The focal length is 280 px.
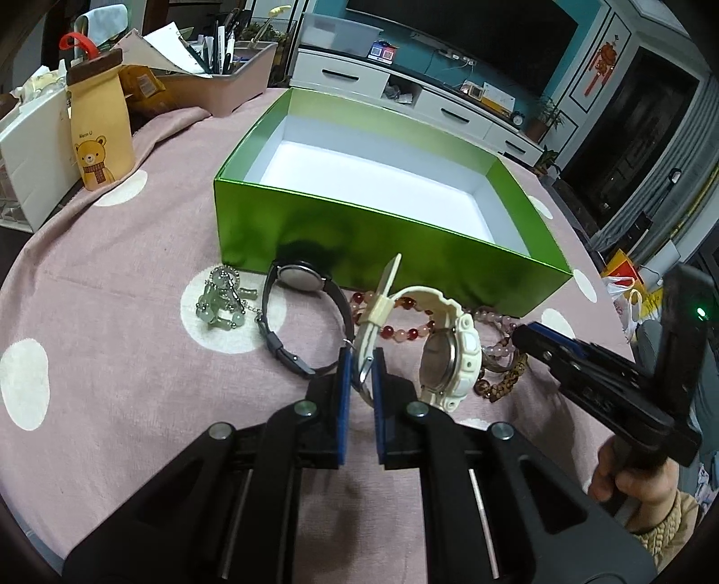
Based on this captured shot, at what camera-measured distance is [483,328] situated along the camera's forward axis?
8.71 inches

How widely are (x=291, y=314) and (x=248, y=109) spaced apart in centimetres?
35.1

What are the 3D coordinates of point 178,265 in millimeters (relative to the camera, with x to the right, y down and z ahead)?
(-129, -14, 167)

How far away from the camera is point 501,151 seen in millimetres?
1809

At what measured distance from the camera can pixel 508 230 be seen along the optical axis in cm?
28.1

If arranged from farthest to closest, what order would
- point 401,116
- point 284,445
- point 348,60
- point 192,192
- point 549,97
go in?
1. point 549,97
2. point 348,60
3. point 401,116
4. point 192,192
5. point 284,445

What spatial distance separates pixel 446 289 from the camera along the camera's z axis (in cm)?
20.1

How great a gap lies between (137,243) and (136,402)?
0.12 metres

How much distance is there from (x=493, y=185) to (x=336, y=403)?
33.8 cm

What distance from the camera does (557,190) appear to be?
228.1 centimetres

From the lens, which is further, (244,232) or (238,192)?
(244,232)

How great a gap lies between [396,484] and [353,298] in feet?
0.42

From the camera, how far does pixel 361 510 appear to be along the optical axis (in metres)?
0.12

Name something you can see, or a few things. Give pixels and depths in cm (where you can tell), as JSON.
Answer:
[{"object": "black watch", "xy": [297, 279], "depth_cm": 17.2}, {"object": "empty green box", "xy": [382, 252], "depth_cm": 16.9}, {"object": "cream watch", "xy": [450, 355], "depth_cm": 11.3}, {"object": "bear-print pouch", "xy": [101, 135]}, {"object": "white box", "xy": [32, 148]}, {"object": "red bead bracelet", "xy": [405, 333]}]

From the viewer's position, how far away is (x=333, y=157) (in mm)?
301

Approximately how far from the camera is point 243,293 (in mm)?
169

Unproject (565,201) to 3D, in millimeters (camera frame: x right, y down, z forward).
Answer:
(2129, -859, 2181)

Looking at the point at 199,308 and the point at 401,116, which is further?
the point at 401,116
